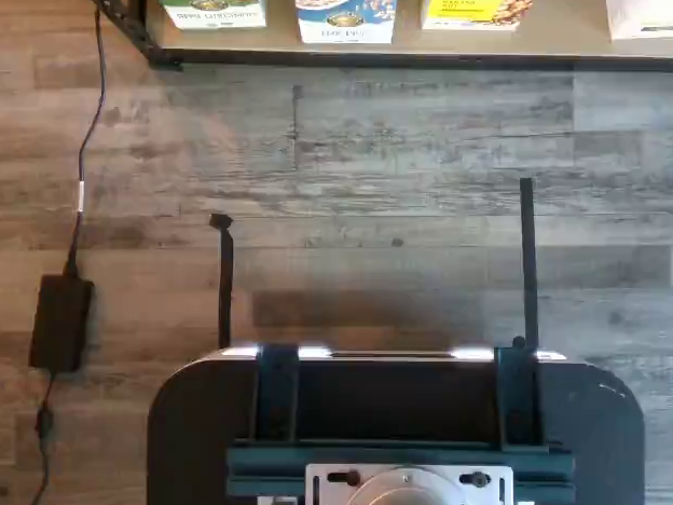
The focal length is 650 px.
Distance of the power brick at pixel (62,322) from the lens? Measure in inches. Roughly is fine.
It's roughly 39 inches from the lens.

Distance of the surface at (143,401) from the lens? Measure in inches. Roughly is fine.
It's roughly 39 inches from the lens.

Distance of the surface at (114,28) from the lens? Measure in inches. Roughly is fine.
It's roughly 40 inches from the lens.

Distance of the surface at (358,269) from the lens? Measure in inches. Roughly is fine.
It's roughly 39 inches from the lens.

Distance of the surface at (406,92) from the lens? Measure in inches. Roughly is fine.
It's roughly 39 inches from the lens.

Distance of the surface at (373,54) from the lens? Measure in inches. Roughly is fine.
It's roughly 37 inches from the lens.

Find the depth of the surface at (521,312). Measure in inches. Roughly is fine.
Looks like 38 inches.

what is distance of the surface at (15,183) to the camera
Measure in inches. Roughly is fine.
It's 40 inches away.

